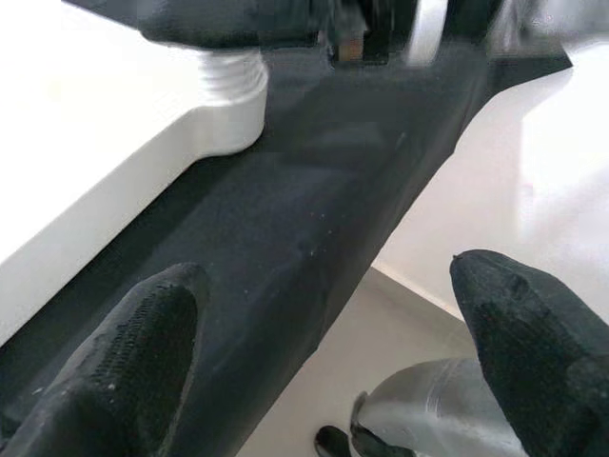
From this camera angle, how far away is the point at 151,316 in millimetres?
74

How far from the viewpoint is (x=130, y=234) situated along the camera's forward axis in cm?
19.4

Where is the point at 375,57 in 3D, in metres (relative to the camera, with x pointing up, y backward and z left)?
(0.068, -0.154, -0.025)

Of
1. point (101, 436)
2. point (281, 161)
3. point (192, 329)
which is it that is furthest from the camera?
point (281, 161)

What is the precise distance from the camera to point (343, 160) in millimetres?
243

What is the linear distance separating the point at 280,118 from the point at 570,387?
0.733 feet

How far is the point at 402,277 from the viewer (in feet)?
3.345

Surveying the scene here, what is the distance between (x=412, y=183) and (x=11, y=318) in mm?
243

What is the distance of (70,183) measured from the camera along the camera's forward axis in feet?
0.554

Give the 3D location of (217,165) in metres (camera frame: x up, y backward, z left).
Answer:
(0.037, -0.226, 0.055)

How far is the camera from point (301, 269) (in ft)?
0.668

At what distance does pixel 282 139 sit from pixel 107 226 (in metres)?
0.114

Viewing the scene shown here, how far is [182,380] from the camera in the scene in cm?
8.1

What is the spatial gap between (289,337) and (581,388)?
0.157 m

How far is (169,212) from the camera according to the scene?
0.670ft

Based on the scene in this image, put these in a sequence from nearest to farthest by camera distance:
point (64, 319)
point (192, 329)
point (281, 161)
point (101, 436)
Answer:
point (101, 436)
point (192, 329)
point (64, 319)
point (281, 161)

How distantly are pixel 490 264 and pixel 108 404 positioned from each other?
0.081 m

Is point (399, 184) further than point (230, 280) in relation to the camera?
Yes

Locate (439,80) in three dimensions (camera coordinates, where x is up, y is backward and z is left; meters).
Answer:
(0.117, -0.304, -0.101)

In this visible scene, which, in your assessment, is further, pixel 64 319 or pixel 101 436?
pixel 64 319

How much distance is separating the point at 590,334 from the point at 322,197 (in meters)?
0.170

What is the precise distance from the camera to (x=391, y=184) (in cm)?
25.6

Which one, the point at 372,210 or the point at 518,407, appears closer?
the point at 518,407
